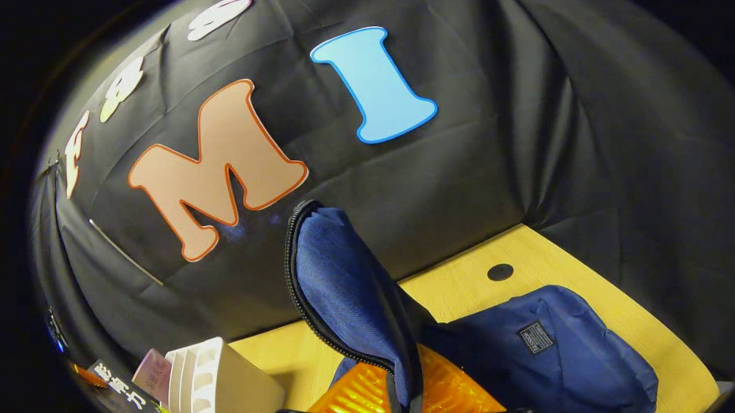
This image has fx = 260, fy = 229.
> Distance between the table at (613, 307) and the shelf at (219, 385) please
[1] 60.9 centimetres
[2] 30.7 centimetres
[1]
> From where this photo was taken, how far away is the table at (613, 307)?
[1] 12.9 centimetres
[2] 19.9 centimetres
[2]
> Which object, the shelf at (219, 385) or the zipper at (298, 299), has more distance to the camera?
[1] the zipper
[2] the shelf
[2]
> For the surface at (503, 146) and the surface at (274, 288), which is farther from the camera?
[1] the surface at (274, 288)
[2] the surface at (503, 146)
[1]
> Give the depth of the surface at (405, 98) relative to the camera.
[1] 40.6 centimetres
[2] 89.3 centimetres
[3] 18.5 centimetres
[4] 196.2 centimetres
[1]
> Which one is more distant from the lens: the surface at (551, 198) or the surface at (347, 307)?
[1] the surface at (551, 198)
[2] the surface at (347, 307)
[1]
